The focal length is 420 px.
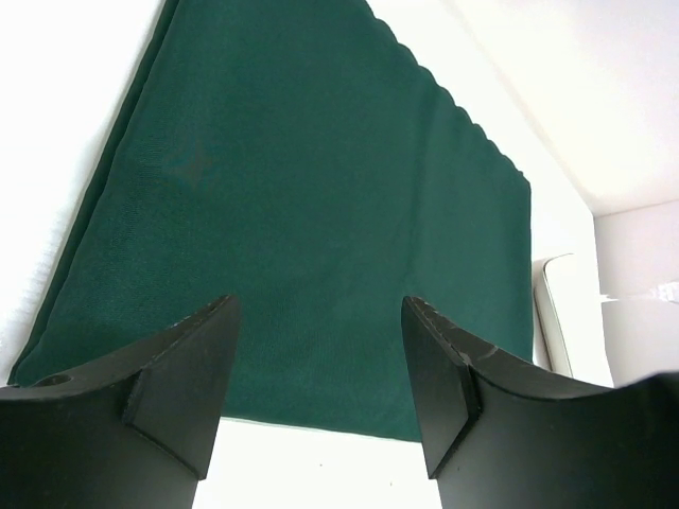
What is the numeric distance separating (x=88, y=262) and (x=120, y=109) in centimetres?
8.2

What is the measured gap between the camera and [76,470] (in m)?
0.061

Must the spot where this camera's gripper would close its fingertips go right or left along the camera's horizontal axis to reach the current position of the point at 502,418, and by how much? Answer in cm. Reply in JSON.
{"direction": "right", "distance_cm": 3.1}

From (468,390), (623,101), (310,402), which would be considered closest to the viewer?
(468,390)

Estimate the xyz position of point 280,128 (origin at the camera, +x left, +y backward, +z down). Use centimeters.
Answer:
(4.0, -26.7, -8.5)

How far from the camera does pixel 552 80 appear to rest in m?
0.572

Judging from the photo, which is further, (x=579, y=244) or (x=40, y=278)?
(x=579, y=244)

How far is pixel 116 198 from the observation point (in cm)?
18.7

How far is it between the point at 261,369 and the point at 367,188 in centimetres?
16.0

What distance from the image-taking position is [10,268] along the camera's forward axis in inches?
6.45

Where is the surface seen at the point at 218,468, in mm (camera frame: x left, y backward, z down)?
(63, -207, 105)

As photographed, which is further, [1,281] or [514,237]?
[514,237]

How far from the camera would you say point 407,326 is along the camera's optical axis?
0.480ft

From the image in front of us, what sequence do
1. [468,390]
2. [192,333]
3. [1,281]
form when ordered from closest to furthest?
[468,390] → [192,333] → [1,281]

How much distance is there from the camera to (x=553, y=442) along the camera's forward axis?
0.173ft

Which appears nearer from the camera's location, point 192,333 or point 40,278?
point 192,333

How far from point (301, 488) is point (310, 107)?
0.803 feet

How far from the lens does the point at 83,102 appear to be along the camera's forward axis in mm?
194

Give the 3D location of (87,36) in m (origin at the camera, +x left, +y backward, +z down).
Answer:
(0.124, -0.200, -0.109)

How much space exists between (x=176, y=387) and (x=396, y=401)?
23.0cm

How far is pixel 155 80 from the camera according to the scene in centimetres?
21.0

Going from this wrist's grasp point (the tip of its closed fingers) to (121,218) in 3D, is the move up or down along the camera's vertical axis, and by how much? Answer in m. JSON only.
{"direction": "up", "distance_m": 0.035}

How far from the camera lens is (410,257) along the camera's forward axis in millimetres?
340

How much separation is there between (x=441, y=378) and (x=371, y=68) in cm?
31.8

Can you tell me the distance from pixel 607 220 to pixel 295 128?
0.809 metres

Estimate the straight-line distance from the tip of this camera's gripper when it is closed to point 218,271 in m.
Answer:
0.094

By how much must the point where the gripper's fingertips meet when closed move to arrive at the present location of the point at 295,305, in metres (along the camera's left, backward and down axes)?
(0.023, -0.103, 0.011)
